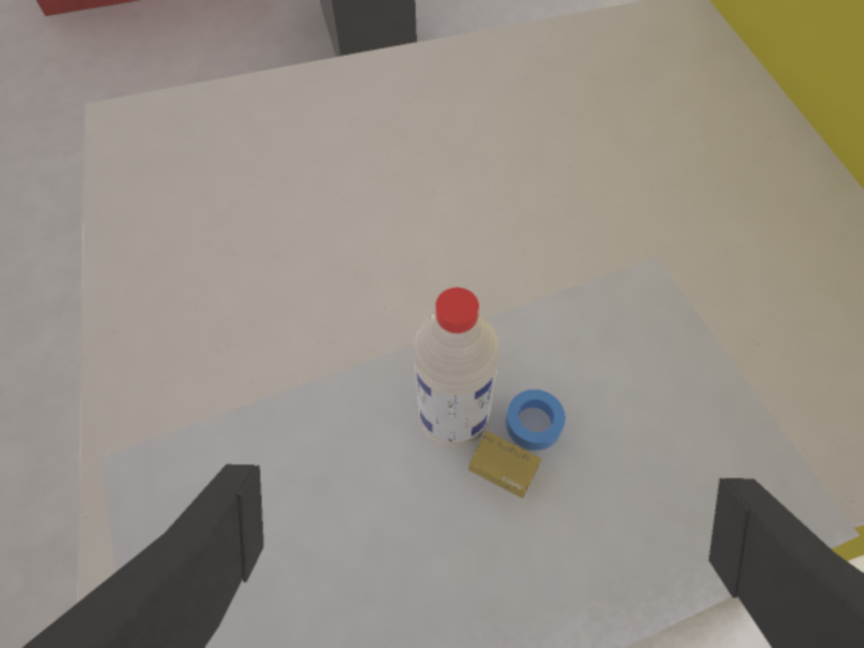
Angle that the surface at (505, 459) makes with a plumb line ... 90 degrees
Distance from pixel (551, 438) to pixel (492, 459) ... 0.057m
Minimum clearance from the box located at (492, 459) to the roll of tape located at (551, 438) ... 0.008m
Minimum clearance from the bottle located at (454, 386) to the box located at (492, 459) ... 0.004m
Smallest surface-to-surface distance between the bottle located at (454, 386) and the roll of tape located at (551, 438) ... 0.015m
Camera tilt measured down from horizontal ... 59 degrees
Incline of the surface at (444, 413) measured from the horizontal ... 90 degrees
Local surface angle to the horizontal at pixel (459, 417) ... 90 degrees
